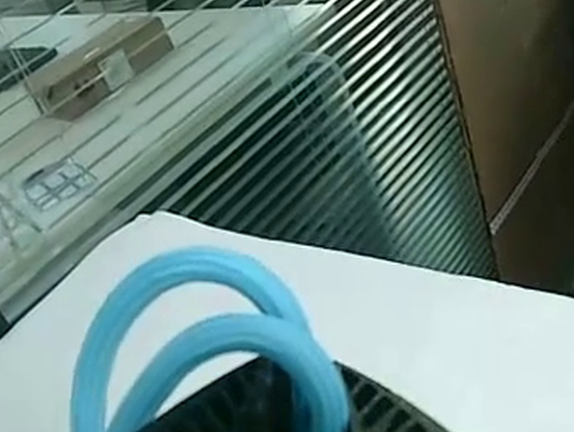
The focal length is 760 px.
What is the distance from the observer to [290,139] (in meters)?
0.988

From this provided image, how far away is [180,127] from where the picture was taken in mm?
859

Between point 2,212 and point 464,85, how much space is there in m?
0.764

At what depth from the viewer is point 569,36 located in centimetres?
146.8

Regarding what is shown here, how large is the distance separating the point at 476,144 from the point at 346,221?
323mm

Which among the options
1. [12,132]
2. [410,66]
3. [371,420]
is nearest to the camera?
[371,420]

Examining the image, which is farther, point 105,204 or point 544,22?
point 544,22

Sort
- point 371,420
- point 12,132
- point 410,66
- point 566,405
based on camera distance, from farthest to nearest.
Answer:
point 410,66 > point 12,132 > point 566,405 > point 371,420

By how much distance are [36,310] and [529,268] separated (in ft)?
3.637

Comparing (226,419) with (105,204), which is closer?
(226,419)

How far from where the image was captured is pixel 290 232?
1.022 meters

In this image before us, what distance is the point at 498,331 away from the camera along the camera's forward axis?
490mm

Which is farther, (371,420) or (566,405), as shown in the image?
(566,405)

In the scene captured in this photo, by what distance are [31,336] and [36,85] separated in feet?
0.764

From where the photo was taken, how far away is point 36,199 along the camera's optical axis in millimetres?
747

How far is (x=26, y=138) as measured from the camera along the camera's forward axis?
0.729 m

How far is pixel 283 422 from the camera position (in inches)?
5.10

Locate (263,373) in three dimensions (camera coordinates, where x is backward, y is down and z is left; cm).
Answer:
(-13.1, 2.7, 0.4)

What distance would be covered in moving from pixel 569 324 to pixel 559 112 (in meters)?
1.113

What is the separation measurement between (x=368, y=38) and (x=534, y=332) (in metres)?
0.657

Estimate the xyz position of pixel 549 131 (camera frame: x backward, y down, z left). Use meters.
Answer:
(-1.477, -0.166, -0.513)

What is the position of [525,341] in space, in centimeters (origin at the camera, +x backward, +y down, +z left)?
(-47.6, 8.0, -15.3)

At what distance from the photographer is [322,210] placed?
106.0cm
